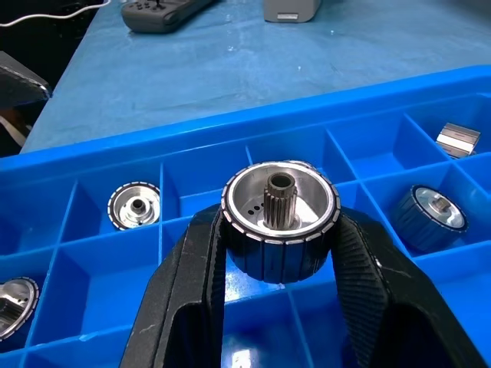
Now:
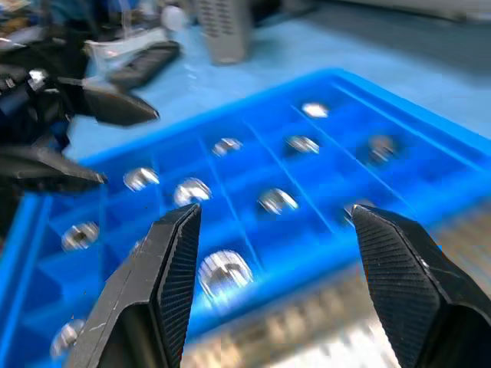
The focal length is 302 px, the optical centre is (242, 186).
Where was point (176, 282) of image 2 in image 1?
on the gripper
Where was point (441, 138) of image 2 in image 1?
out of view
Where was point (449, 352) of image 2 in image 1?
on the gripper
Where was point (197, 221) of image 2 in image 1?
on the gripper
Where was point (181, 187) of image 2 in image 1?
hidden
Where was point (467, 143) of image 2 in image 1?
out of view
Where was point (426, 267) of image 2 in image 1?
on the gripper
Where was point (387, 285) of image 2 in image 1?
on the gripper
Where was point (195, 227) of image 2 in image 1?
on the gripper
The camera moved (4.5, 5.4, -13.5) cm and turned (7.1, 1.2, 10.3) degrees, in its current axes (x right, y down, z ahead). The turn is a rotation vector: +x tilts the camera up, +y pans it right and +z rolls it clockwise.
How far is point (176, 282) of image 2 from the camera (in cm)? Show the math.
In image 1: it moves with the camera, so can't triangulate
Depth ≈ 7.3 cm
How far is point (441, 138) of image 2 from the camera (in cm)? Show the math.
In image 1: out of view, so can't triangulate
Depth ≈ 21.6 cm
